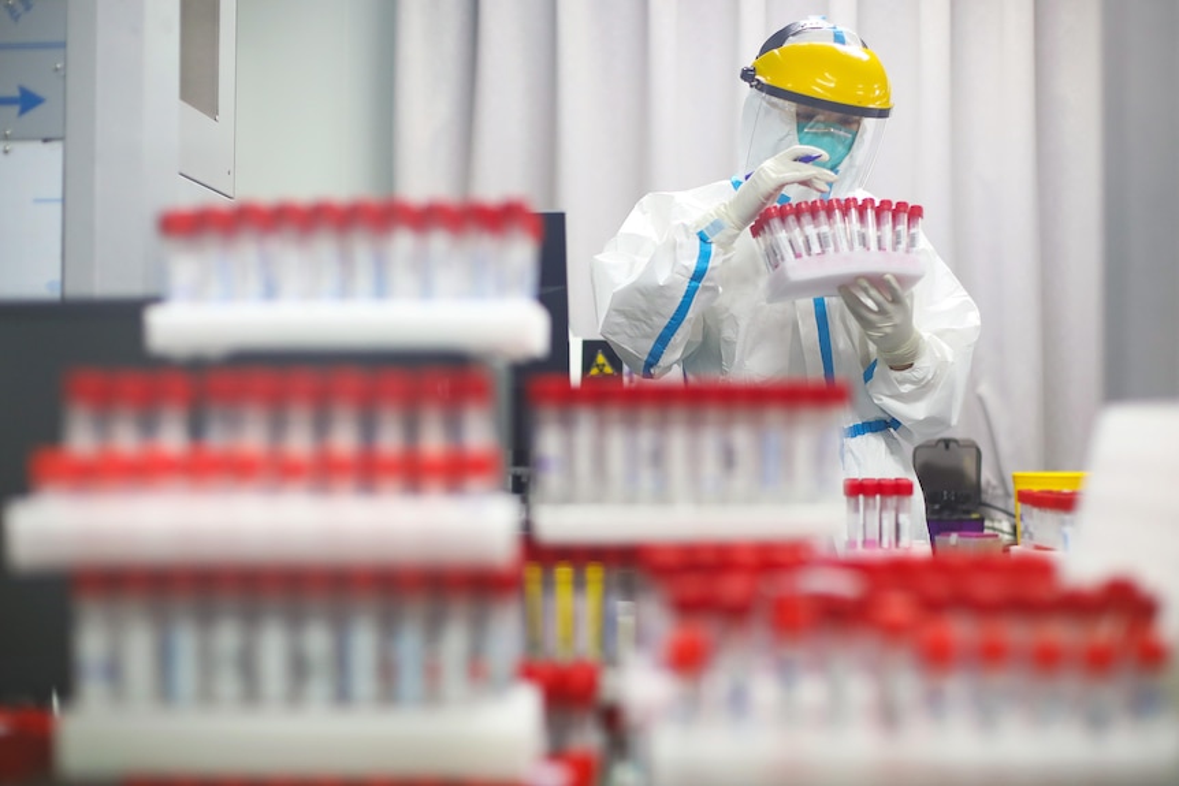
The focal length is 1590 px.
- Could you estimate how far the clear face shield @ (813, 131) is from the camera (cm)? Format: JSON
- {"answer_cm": 258}
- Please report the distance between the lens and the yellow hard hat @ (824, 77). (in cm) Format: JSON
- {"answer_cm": 251}
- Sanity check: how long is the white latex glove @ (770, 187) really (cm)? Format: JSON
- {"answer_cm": 23}
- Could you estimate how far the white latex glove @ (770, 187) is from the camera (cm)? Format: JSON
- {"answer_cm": 249}
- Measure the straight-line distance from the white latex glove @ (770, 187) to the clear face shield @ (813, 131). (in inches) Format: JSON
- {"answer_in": 6}
